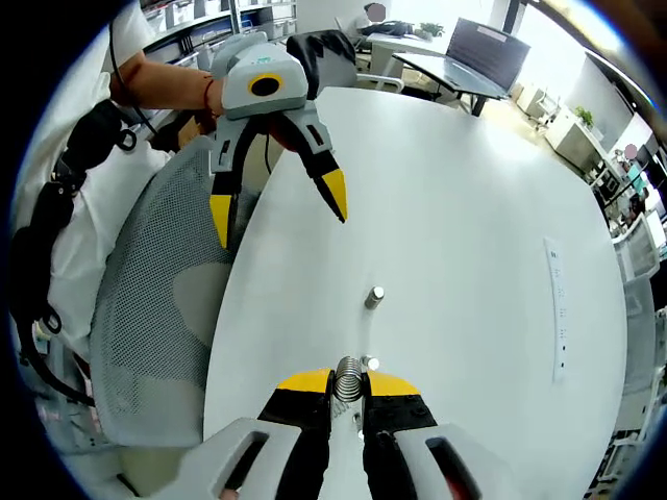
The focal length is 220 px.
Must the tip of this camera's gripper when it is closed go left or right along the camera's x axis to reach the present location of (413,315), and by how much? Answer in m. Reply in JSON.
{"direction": "right", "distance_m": 0.085}

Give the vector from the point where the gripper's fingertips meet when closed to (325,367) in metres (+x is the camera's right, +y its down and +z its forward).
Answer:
(-0.026, 0.059, 0.120)

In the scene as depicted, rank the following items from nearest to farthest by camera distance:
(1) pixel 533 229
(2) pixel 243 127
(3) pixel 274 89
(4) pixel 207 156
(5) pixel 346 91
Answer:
1. (3) pixel 274 89
2. (2) pixel 243 127
3. (4) pixel 207 156
4. (1) pixel 533 229
5. (5) pixel 346 91

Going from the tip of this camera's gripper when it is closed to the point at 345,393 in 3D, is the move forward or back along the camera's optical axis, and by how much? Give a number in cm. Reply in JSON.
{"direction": "back", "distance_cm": 2.3}

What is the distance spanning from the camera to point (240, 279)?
28.4 cm

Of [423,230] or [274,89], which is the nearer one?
[274,89]

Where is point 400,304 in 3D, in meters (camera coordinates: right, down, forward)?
(0.073, 0.049, 0.276)

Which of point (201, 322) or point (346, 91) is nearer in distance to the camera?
point (201, 322)

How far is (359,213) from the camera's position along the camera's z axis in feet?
1.070

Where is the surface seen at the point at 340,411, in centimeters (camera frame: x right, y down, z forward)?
(-0.5, 17.5, 22.4)

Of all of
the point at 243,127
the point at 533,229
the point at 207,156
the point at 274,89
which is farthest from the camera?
the point at 533,229

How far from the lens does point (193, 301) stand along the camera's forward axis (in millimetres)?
264

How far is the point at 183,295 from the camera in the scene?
0.252 metres

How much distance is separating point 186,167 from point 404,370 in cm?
40.1

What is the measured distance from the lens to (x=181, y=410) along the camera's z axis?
194mm

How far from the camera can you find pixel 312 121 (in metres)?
0.176

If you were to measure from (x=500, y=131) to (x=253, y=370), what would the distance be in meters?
0.858

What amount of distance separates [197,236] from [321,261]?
18.9 cm

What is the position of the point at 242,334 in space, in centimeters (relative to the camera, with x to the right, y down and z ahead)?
(-13.2, 8.9, 25.7)

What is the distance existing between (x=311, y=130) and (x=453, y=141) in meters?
0.414

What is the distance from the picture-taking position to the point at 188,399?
21.2 centimetres

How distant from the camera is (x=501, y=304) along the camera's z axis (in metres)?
0.275

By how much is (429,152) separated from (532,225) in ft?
0.888

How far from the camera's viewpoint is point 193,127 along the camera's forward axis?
1048 mm

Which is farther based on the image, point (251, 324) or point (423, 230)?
point (423, 230)

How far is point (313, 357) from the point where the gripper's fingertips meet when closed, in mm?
139

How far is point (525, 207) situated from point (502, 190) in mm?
70
